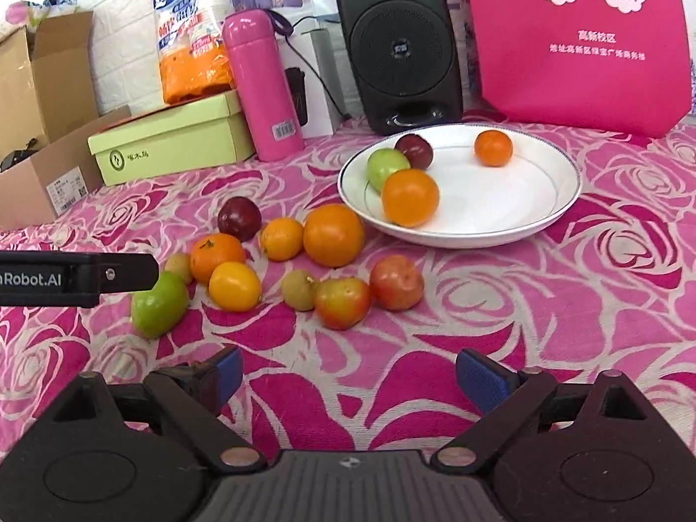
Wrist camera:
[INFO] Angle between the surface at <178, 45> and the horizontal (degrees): 73
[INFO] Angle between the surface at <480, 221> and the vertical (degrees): 89
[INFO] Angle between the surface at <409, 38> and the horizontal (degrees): 85
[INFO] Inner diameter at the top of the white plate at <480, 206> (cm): 19.3
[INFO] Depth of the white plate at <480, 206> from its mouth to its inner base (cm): 2.5
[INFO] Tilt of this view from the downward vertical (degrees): 52
